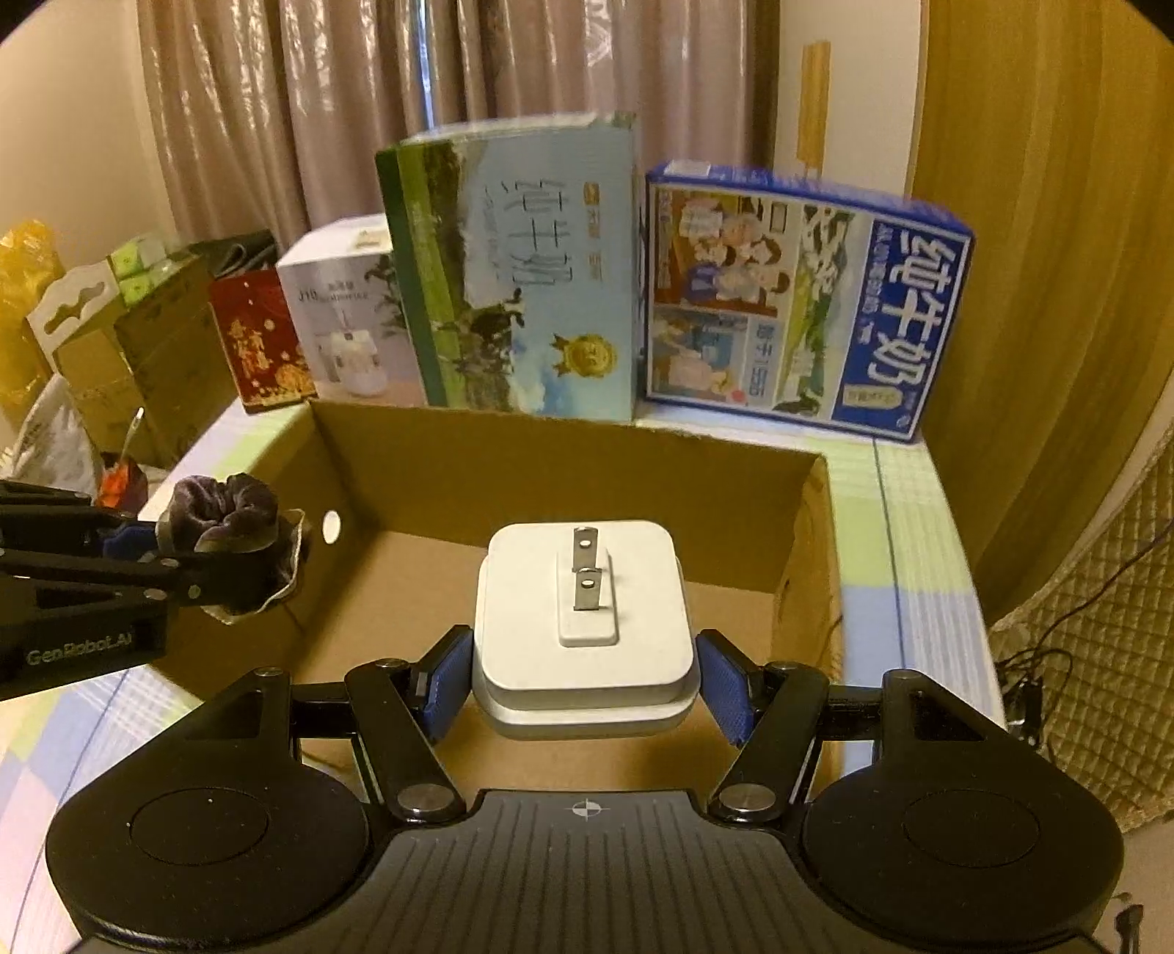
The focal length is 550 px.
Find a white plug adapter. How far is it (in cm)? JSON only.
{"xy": [580, 630], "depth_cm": 12.5}
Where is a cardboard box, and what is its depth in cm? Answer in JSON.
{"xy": [422, 485], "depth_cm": 37.8}
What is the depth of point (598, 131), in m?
0.33
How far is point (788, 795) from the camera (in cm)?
5.9
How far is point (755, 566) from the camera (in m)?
0.36
